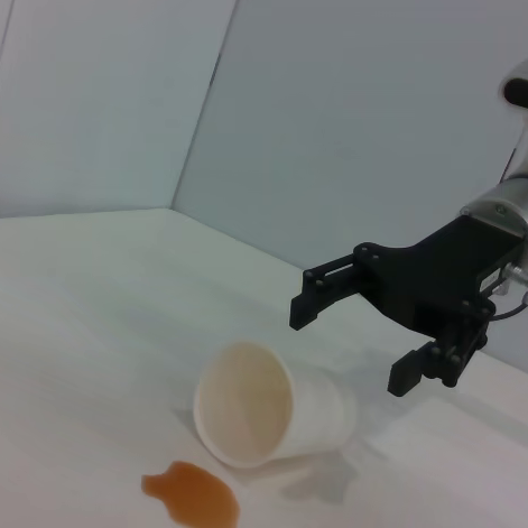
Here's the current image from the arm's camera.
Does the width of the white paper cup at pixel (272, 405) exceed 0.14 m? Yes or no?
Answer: no
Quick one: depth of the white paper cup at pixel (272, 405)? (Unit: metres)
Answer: 0.401
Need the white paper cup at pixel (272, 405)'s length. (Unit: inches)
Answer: 4.1
